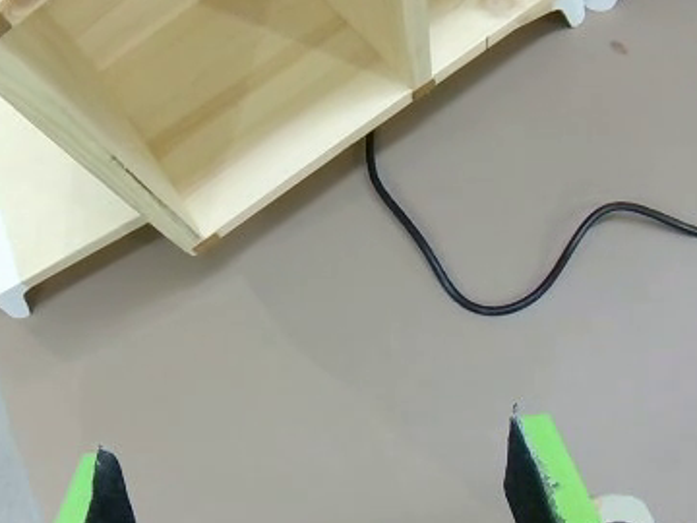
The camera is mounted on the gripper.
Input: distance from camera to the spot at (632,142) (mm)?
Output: 531 millimetres, roughly.
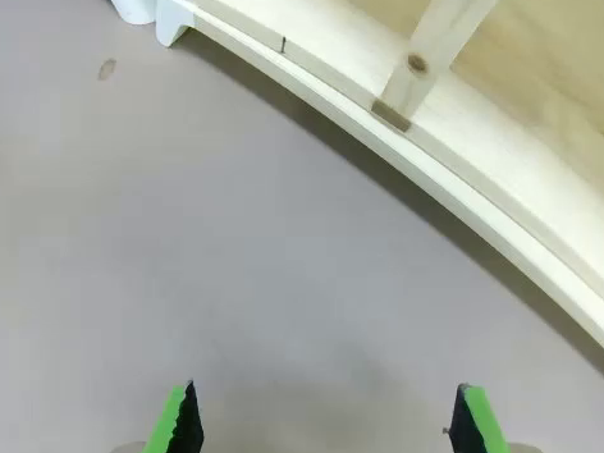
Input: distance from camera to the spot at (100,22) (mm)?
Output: 283 millimetres, roughly.
